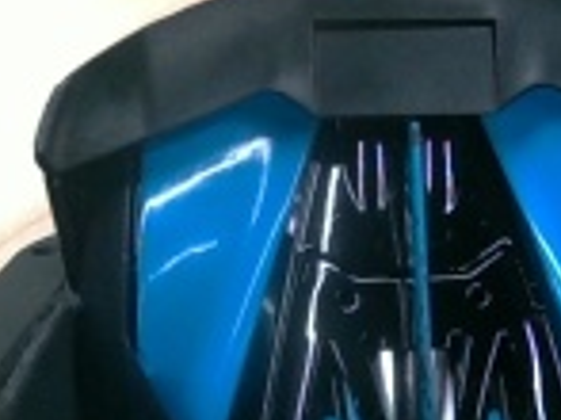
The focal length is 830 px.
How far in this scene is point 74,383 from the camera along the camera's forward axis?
0.081 meters

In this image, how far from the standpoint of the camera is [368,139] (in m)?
0.078

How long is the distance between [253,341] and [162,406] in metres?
0.011

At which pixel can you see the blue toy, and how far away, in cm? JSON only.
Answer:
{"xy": [402, 284], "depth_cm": 7.7}

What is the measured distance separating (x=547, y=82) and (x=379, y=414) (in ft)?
0.114

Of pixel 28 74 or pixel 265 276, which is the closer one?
pixel 265 276

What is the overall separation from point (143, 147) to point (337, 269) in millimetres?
21

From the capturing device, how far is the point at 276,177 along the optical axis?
7.8 centimetres

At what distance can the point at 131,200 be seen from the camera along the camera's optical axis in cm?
7.9

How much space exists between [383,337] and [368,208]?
12 mm

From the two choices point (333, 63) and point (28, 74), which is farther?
point (28, 74)

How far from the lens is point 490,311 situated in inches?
3.01

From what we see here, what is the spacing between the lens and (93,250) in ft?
0.264

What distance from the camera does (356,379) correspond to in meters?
0.077

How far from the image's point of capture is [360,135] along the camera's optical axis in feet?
0.257

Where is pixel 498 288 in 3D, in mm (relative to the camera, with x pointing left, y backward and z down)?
(-20, -76, 7)

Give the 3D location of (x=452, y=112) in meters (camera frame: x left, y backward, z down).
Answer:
(-0.016, -0.078, -0.009)
